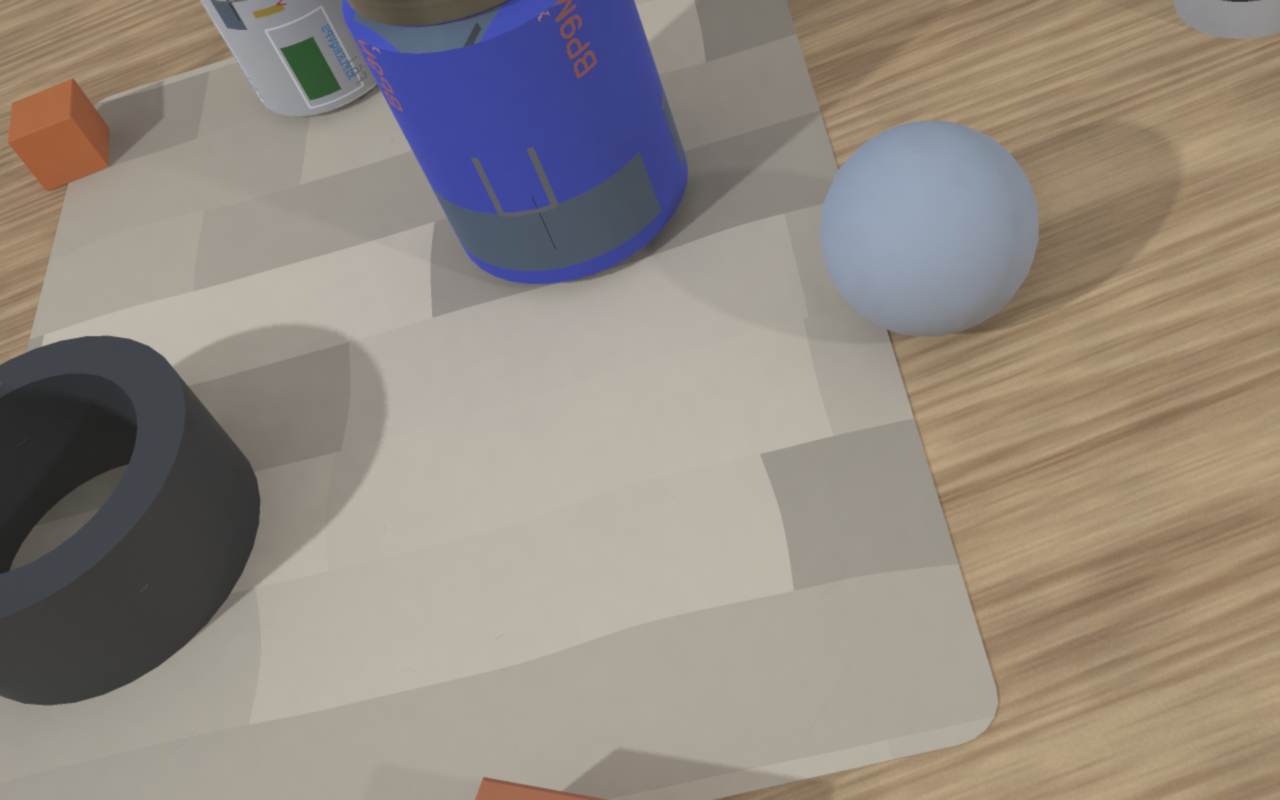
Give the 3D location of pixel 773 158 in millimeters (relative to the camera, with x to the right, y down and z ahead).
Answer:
(47, -85, 495)

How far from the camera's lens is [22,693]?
426 millimetres

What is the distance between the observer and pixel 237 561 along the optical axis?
440 mm

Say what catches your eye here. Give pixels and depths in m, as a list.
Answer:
- ball (929, 228): 0.380 m
- cube (59, 135): 0.591 m

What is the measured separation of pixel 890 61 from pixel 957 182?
0.145 metres

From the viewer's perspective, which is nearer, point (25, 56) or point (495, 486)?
point (495, 486)

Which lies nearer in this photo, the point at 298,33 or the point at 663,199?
the point at 663,199

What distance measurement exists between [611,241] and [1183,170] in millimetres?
182

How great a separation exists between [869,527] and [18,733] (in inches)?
10.32

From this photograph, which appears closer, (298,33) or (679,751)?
(679,751)

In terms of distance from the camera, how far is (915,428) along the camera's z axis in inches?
16.00

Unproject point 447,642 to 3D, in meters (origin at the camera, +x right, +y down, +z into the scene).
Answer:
(-0.055, 0.069, 0.405)

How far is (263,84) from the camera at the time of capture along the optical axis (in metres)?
0.577

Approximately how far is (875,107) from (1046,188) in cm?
7.5

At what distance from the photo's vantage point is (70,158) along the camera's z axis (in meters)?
0.600

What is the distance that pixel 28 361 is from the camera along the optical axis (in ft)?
1.509

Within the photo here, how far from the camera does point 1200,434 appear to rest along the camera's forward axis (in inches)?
14.98

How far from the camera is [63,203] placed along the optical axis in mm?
600
